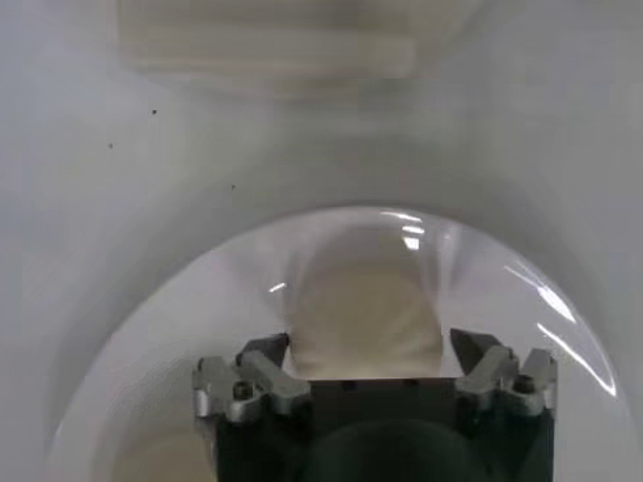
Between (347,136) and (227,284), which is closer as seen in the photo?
(227,284)

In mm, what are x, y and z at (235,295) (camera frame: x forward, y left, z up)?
(231, 45, -29)

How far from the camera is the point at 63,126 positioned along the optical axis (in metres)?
0.253

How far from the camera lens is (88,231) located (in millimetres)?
249

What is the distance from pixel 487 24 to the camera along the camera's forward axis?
272mm

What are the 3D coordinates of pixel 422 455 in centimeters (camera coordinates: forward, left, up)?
(12.1, -2.9, -6.2)

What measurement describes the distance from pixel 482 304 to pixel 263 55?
7.61 inches

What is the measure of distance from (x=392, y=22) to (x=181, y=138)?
14.4 cm

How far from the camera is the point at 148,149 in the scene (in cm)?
25.4

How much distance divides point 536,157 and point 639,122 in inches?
3.20

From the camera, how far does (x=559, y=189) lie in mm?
266

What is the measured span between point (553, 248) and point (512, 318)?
2.29 inches

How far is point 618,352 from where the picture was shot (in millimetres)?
259

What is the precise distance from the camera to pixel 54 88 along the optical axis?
254mm

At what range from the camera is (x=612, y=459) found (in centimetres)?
23.4

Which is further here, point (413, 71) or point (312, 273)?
point (413, 71)

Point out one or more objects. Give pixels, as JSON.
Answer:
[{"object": "bun", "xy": [364, 308]}]
